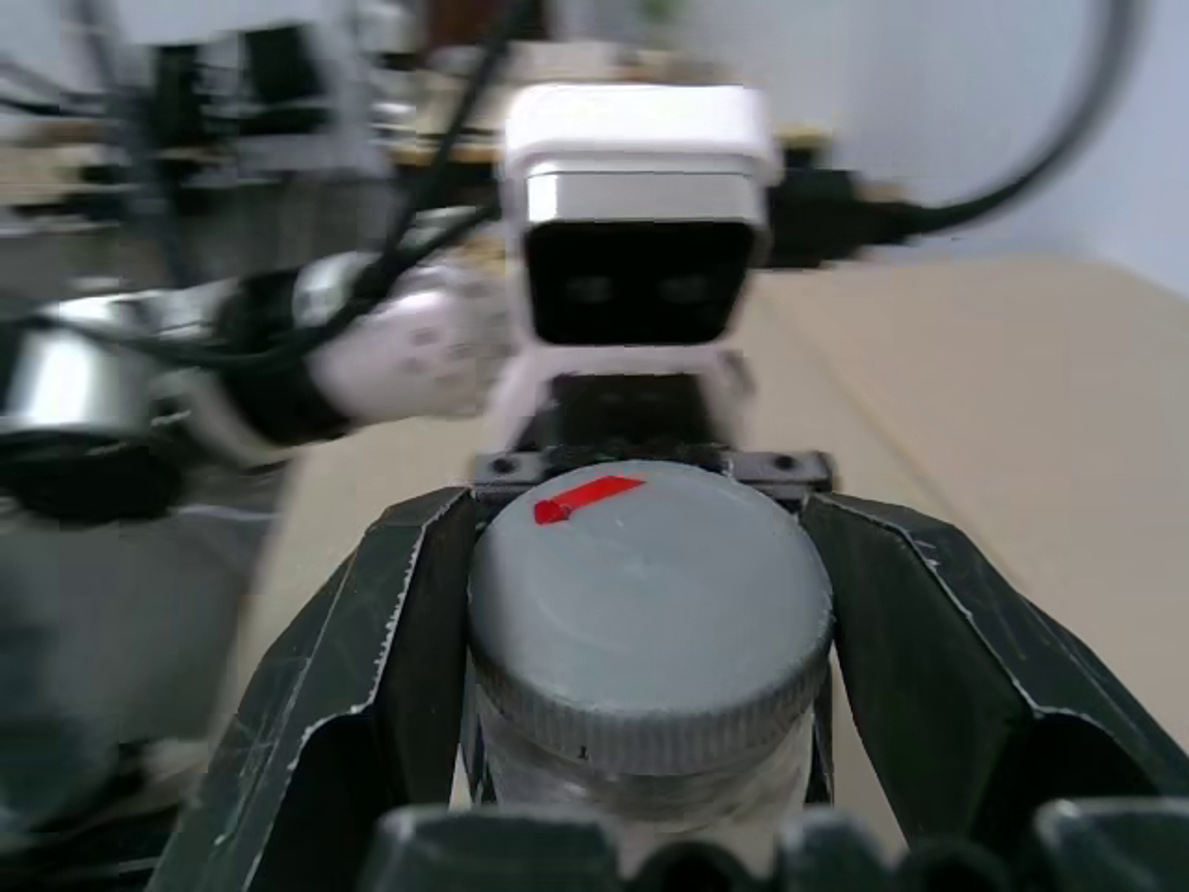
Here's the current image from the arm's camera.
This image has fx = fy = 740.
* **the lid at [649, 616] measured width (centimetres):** 4.2
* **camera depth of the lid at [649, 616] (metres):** 0.085
